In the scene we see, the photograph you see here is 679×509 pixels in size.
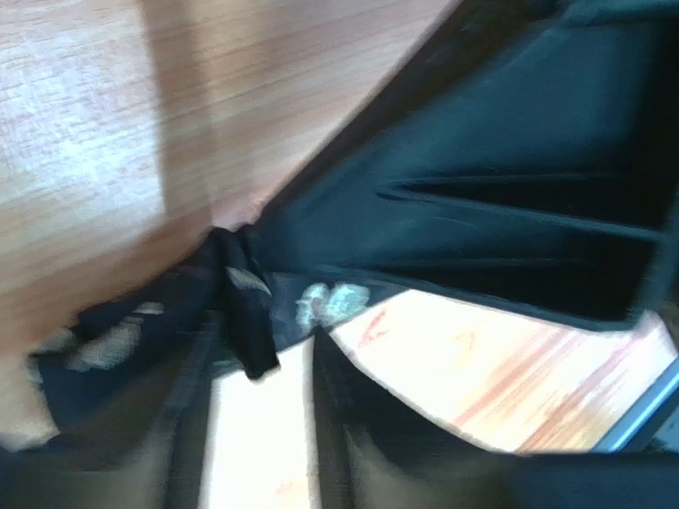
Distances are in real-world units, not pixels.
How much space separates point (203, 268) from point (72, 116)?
0.05 metres

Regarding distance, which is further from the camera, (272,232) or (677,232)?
(272,232)

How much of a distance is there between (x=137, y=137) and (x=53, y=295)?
41mm

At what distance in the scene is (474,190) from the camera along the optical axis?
0.11 m

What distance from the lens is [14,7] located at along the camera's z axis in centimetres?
10.6

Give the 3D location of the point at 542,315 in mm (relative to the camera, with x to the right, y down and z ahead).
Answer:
(40, 12, 122)

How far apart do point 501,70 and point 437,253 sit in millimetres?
44

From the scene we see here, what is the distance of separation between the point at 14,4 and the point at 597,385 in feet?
1.25

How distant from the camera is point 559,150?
10.9 cm

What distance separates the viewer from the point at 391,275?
12.9 cm

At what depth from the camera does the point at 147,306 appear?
0.13 meters

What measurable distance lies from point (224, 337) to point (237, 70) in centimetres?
6.6

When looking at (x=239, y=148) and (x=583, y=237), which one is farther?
(x=239, y=148)

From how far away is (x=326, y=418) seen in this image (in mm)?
95

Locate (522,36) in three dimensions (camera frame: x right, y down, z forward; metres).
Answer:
(0.026, -0.032, 0.089)

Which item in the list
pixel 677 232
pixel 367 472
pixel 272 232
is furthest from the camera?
pixel 272 232

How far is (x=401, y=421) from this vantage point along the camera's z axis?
8.7cm

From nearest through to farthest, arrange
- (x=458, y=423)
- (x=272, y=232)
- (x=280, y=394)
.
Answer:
(x=272, y=232) → (x=280, y=394) → (x=458, y=423)

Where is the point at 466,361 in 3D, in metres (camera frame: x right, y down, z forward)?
(0.055, 0.047, 0.267)

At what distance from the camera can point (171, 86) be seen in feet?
0.44

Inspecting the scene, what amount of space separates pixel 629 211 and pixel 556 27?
0.123ft

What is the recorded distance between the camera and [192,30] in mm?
134

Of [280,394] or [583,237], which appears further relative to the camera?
[280,394]
